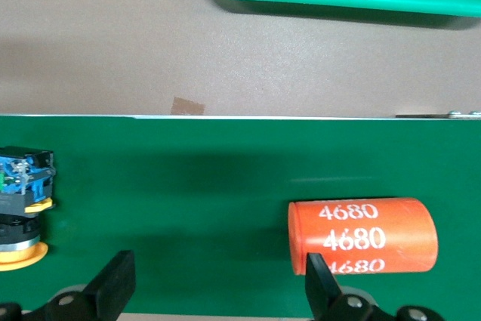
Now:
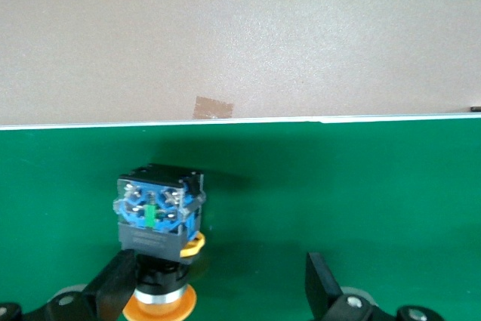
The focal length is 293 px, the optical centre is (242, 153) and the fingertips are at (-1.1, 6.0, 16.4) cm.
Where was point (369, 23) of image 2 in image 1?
[316, 43]
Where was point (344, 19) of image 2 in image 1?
[297, 39]
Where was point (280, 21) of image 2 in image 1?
[245, 38]
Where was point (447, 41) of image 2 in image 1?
[377, 61]
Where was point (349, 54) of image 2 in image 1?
[301, 67]
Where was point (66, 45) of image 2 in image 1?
[64, 49]
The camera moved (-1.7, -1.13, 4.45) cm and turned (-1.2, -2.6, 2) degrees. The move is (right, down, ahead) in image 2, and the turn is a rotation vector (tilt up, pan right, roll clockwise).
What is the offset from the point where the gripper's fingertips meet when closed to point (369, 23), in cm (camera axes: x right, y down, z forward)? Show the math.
In image 1: (316, 43)
Lens distortion: small
Without the rotation = (316, 43) rotated by (1.2, 2.6, -2) degrees = (327, 32)
Parallax in x = 327 - 369 = -42 px
Pixels from centre = 327 - 242 = 85 px
Depth = (focal length · move right - pixels from centre · move ahead) / parallax = (293 · (-1.7) - 85 · 4.45) / (-42) = (-498.1 - 378.25) / (-42) = -876.35 / (-42) = 20.9 cm
Right of the camera ≈ 9.2 cm
Down from the camera ≈ -9.4 cm
Offset = (right, down, depth) - fingertips = (9.2, -9.4, 20.9) - (-1.1, 6.0, 16.4) = (10.3, -15.4, 4.5) cm
Between the fingers? no
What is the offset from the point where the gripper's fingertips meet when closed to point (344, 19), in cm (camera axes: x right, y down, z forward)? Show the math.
In image 1: (297, 39)
Lens distortion: small
Without the rotation = (297, 39) rotated by (1.2, 2.6, -2) degrees = (307, 29)
Parallax in x = 307 - 344 = -37 px
Pixels from centre = 307 - 242 = 65 px
Depth = (focal length · move right - pixels from centre · move ahead) / parallax = (293 · (-1.7) - 65 · 4.45) / (-37) = (-498.1 - 289.25) / (-37) = -787.35 / (-37) = 21.3 cm
Right of the camera ≈ 7.5 cm
Down from the camera ≈ -9.9 cm
Offset = (right, down, depth) - fingertips = (7.5, -9.9, 21.3) - (-1.1, 6.0, 16.4) = (8.6, -15.9, 4.9) cm
Between the fingers? no
